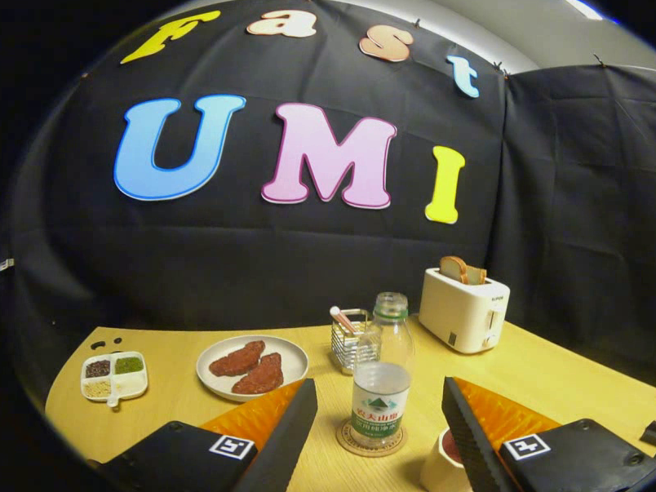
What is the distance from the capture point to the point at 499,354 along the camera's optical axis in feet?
1.455

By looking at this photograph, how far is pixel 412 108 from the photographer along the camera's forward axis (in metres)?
0.750

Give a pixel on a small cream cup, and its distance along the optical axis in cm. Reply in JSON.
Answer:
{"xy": [444, 464], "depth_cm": 12.8}

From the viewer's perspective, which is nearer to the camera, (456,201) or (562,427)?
(562,427)

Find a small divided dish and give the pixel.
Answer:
(114,375)

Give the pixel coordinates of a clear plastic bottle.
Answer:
[382,370]

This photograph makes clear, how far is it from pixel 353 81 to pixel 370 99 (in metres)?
0.089

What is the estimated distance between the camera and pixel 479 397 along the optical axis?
0.300ft

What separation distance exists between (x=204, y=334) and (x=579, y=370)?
2.809ft

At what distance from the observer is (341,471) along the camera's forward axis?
0.195 meters

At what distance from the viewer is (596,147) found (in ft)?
1.885

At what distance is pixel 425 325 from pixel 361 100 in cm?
74.5

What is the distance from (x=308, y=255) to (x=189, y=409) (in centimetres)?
48.3

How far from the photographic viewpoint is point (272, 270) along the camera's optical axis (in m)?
0.639

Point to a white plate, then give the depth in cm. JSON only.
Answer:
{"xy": [216, 384], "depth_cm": 35.3}

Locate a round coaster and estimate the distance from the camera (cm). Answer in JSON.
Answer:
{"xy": [370, 442], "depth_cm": 23.4}

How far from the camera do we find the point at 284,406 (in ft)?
0.347

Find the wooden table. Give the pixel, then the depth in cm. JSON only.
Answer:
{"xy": [576, 378], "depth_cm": 29.6}

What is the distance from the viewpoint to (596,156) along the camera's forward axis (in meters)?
0.583

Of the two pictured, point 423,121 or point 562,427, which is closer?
point 562,427

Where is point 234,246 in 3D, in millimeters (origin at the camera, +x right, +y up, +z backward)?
(-219, 2, -598)

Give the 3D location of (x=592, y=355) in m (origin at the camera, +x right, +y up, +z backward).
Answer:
(0.956, -0.447, -0.532)

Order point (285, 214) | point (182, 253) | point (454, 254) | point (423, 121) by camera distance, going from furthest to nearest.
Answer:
point (454, 254)
point (423, 121)
point (285, 214)
point (182, 253)
